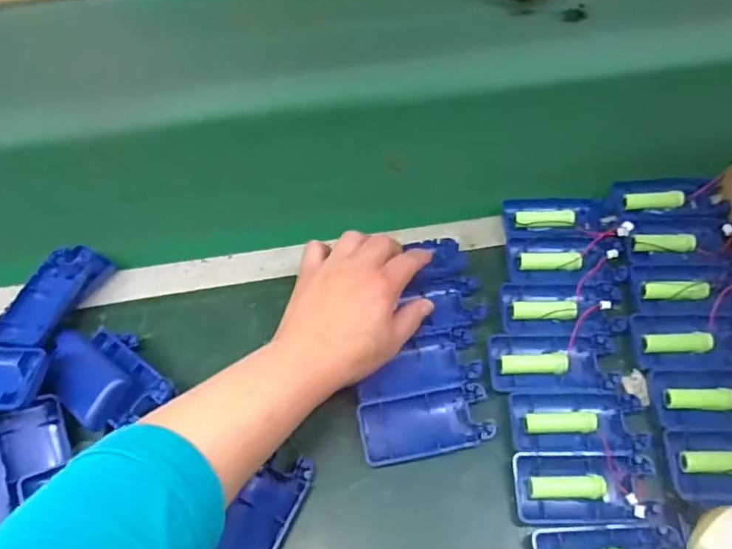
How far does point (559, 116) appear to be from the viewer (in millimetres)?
599

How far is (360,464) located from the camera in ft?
1.36

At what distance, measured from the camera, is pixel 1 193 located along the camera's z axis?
1.818ft

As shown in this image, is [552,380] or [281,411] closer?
[281,411]

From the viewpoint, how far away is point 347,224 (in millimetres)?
624

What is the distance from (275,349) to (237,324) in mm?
106

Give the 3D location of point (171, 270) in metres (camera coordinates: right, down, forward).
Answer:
(-0.170, -0.003, 0.505)

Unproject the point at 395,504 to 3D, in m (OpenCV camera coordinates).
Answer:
(0.020, 0.160, 0.399)

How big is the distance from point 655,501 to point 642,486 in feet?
0.04

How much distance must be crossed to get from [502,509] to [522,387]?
0.09m

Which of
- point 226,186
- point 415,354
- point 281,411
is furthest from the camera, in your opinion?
point 226,186

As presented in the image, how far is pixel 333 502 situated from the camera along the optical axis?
400 millimetres

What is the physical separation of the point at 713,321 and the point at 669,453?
11.9 cm

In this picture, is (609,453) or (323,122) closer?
(609,453)

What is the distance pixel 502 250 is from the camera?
0.49 m

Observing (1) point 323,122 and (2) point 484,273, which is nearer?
(2) point 484,273

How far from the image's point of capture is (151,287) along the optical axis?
49.4 cm

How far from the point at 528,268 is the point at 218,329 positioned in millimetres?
261

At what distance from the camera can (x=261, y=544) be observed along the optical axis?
380 millimetres

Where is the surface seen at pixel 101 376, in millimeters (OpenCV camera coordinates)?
(-189, 73, 410)

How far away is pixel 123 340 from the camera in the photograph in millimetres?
451

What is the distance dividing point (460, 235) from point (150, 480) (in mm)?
329

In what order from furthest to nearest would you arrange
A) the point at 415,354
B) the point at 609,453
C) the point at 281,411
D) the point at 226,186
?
the point at 226,186 > the point at 415,354 > the point at 609,453 > the point at 281,411
